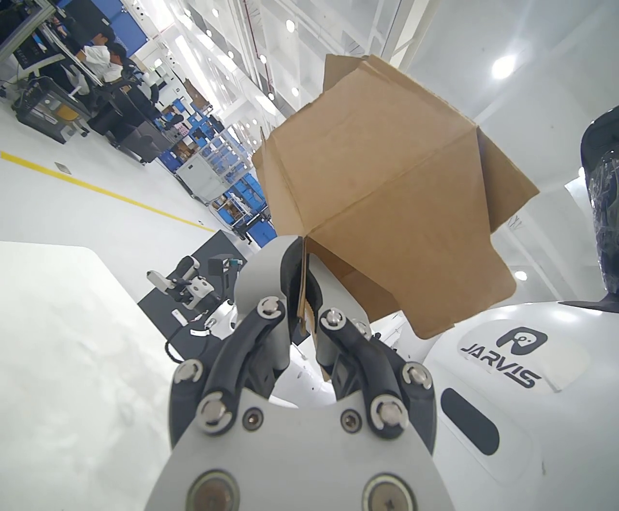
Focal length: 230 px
(1) Please estimate how far the surface at (119, 265) lies from the surface at (78, 424).
(A) 178.3cm
(B) 280.3cm
Solution: A
(2) The surface at (78, 424) and the surface at (119, 265): which is further from the camera?
(A) the surface at (119, 265)
(B) the surface at (78, 424)
Solution: A
(3) Please tell me the depth of the surface at (150, 372) as seen from the camera.
(A) 53.3cm
(B) 93.7cm
(C) 30.3cm
Solution: A
(4) Is the surface at (124, 296) at less than 39cm from the camera?
(A) Yes
(B) No
Solution: B
(5) Depth of the surface at (97, 195) from the viewer?
(A) 372.8cm
(B) 214.1cm
Solution: B
(6) So how far away from us is the surface at (100, 59) in this picture?
(A) 452.2cm
(B) 123.2cm
(C) 236.0cm
Solution: C
